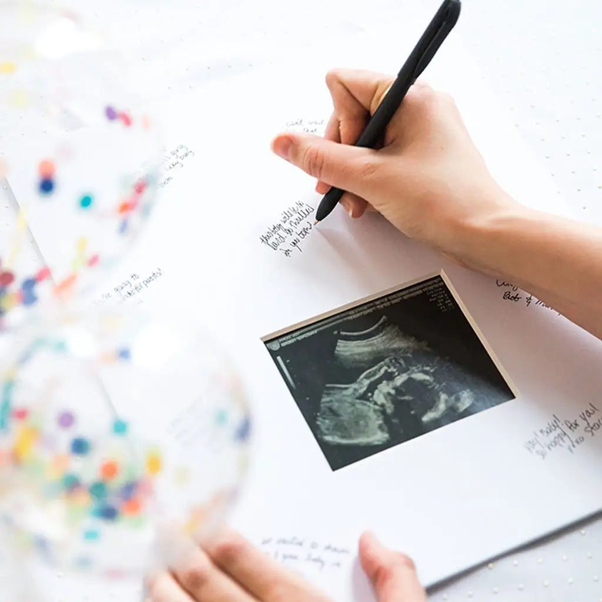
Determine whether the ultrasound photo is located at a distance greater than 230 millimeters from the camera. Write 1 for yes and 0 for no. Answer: 1
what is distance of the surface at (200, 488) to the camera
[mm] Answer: The camera is 500 millimeters from the surface at (200, 488).
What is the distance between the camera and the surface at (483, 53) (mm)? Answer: It's 645 millimeters away.
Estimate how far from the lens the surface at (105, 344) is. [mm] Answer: Approximately 527 millimeters.
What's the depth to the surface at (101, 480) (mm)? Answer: Depth: 492 millimeters.
